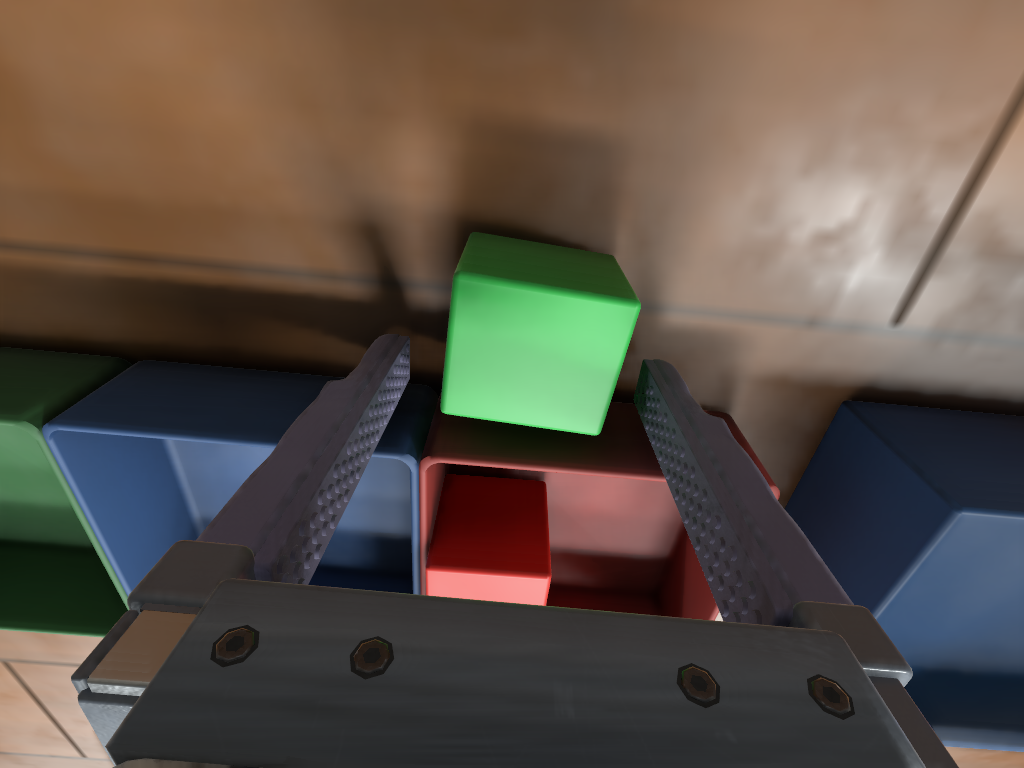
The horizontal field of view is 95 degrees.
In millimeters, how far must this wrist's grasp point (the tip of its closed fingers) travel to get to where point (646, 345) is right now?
48

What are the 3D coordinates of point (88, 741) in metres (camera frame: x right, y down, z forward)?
(-0.325, 0.274, 0.362)

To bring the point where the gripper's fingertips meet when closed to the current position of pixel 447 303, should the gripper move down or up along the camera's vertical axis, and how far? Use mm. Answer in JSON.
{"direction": "up", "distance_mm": 24}

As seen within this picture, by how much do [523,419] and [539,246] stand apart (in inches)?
2.23

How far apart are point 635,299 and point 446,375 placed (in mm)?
56

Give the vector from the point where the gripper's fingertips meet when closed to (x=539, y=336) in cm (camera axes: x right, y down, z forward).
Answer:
(0.3, -0.7, -4.0)

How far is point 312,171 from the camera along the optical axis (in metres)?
0.150

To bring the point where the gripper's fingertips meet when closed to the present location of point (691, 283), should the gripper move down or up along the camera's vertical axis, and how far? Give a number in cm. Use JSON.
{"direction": "up", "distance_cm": 3.0}

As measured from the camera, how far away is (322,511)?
0.094 meters

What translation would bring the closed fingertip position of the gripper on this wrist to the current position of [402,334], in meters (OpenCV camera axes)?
(-0.046, -0.013, 0.010)

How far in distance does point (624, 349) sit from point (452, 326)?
0.047 m

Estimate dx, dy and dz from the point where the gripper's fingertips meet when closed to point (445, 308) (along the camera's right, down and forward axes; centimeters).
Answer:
(-2.9, -2.2, 0.5)

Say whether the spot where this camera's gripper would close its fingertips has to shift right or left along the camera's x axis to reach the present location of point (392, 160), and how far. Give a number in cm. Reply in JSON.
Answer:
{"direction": "left", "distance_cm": 4.2}

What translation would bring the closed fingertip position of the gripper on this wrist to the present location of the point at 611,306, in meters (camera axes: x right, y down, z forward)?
(0.022, -0.015, -0.045)

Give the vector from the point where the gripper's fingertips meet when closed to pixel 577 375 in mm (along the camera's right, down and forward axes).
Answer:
(14, 3, -34)

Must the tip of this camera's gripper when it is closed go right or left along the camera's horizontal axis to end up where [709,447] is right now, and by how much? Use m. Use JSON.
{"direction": "right", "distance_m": 0.044}

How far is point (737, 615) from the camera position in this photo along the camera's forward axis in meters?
0.087

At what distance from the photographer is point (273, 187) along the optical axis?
0.153 meters

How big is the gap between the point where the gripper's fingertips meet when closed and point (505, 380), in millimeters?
34

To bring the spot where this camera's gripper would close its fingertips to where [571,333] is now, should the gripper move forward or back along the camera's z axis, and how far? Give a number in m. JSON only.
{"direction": "back", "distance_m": 0.041}
